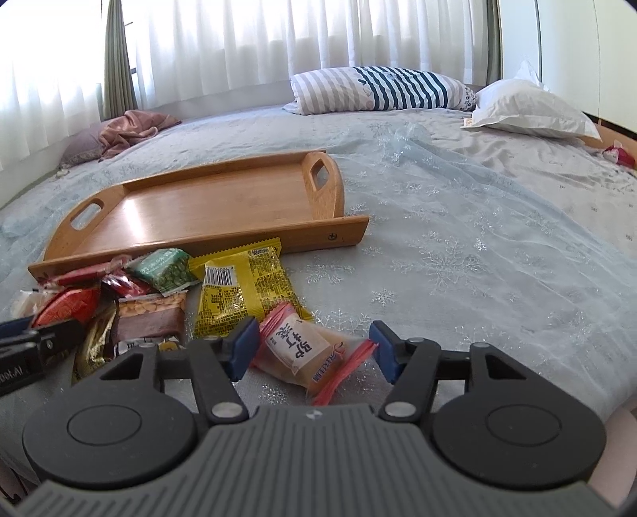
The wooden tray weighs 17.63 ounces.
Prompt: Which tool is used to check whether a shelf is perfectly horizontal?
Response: A spirit level

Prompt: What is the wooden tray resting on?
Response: The bed

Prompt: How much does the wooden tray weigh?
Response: 17.63 ounces

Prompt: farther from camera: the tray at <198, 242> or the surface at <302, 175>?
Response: Farther: the surface at <302, 175>

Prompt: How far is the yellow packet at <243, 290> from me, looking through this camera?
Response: Roughly 0.19 meters.

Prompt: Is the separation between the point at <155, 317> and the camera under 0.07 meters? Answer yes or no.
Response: No.

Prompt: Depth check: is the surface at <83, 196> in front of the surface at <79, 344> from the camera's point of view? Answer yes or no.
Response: No.

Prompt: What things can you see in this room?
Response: There is a bed with pillows, a wooden tray, several packaged snacks, curtains and a black gripper with blue tips.

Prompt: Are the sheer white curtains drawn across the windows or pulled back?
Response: The sheer white curtains are drawn across the windows.

